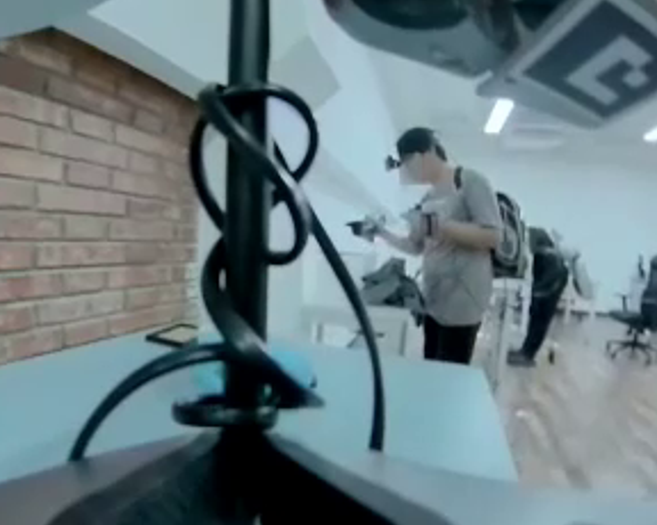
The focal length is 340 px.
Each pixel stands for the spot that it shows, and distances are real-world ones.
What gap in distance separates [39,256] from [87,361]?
23.0 cm

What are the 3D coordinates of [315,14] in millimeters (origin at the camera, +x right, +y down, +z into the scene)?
(0, -772, 961)

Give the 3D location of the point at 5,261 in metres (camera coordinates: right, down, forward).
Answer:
(-0.558, -0.005, 0.432)

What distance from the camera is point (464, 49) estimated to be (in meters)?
0.117

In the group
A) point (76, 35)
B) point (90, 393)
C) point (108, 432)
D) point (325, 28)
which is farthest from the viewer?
point (325, 28)

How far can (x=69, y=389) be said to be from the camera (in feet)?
1.362

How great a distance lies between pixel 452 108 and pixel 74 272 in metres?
4.937

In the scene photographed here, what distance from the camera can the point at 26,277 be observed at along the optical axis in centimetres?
47.4

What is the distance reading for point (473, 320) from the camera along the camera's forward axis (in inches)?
53.99

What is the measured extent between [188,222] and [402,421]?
2.548 feet

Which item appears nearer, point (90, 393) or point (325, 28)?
point (90, 393)

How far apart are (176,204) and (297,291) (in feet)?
1.942

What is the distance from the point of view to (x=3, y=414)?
29.9cm

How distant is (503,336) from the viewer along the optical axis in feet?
10.421

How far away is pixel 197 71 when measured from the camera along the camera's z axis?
74.8 centimetres

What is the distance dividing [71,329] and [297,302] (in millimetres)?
854

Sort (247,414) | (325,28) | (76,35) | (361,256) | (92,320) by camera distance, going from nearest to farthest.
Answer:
(247,414), (76,35), (92,320), (325,28), (361,256)

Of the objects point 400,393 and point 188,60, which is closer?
point 400,393

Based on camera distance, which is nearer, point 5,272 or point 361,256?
point 5,272

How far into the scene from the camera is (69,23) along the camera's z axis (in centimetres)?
43.9

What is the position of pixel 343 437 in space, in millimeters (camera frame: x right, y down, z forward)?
(27, 225, 427)

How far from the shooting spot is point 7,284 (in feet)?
1.433

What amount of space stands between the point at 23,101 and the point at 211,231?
2.043 feet
